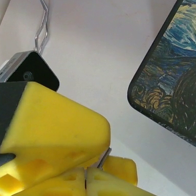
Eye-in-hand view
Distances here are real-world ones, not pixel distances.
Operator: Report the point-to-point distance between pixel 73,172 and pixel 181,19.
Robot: Around 4.9 inches
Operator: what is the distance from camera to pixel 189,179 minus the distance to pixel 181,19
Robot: Around 2.0 inches
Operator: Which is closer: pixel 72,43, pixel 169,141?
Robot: Pixel 169,141
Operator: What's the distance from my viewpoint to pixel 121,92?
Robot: Around 10.2 inches
